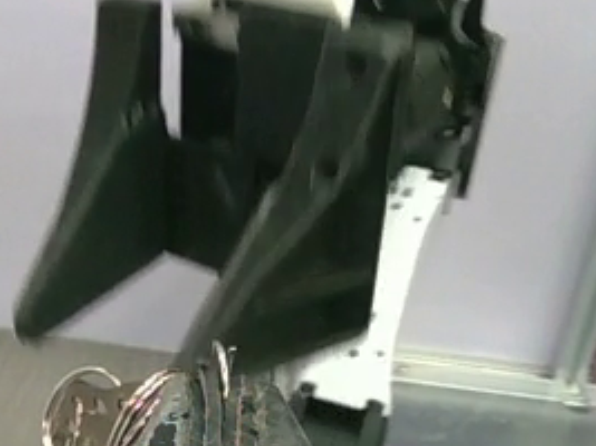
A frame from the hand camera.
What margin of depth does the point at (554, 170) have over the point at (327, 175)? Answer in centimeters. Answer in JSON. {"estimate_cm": 55.1}
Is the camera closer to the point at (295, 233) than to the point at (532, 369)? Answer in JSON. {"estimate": true}
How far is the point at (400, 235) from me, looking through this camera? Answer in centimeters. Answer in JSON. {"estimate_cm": 60.9}
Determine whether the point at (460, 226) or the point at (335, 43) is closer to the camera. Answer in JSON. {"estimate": "point at (335, 43)"}
